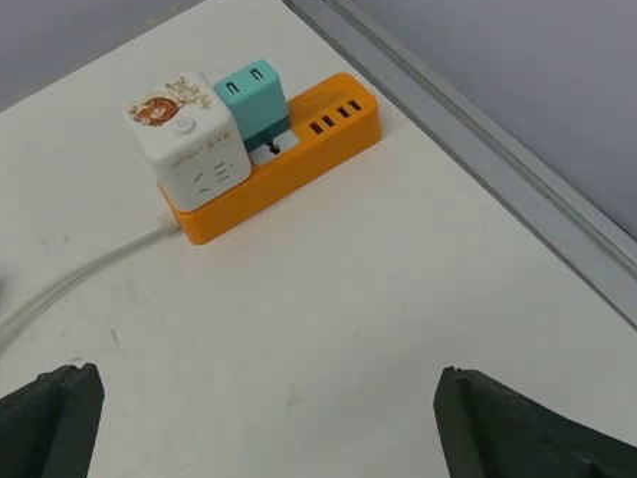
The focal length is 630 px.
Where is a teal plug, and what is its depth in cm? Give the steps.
Location: (256, 97)
Edges: (239, 69), (276, 136)
Span in the image = √((276 - 239)² + (136 - 69)²) = 77 px
Actual span ≈ 4.9 cm
Distance from the camera = focal length · actual span / span in the image = 630 · 4.9 / 77 = 40.1 cm
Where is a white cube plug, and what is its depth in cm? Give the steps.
Location: (189, 146)
Edges: (161, 91), (222, 194)
Span in the image = √((222 - 161)² + (194 - 91)²) = 120 px
Actual span ≈ 7.2 cm
Distance from the camera = focal length · actual span / span in the image = 630 · 7.2 / 120 = 37.8 cm
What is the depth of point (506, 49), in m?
0.43
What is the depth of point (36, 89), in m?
0.57
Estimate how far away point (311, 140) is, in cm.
42.3
